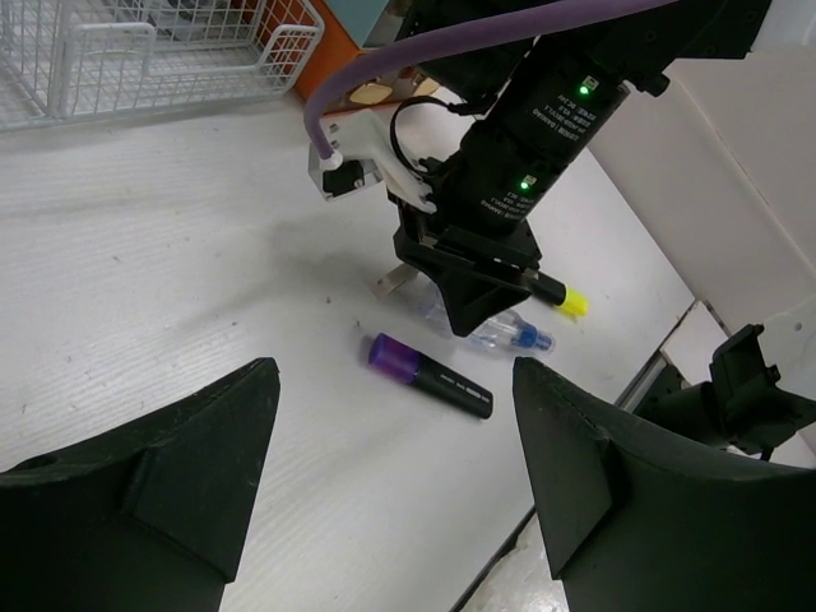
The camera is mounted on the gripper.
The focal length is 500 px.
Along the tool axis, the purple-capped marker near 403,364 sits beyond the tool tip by 107 millimeters.
